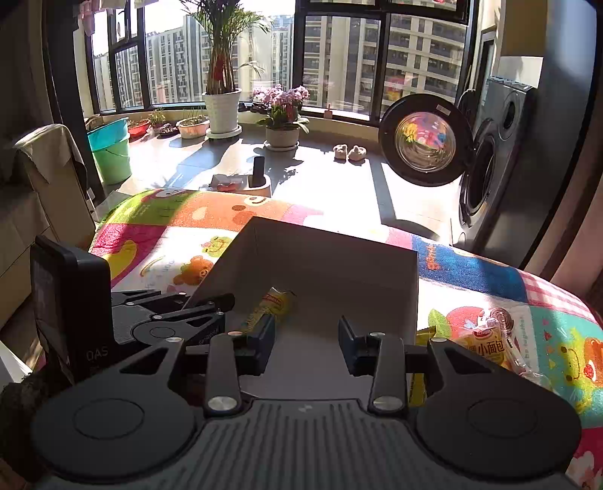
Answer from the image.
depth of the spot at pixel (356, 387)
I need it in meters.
0.240 m.
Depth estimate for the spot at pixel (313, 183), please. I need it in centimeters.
167.1 cm.
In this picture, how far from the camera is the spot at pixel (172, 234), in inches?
17.0 in.
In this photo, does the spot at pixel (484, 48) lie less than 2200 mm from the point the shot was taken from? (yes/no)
Yes.
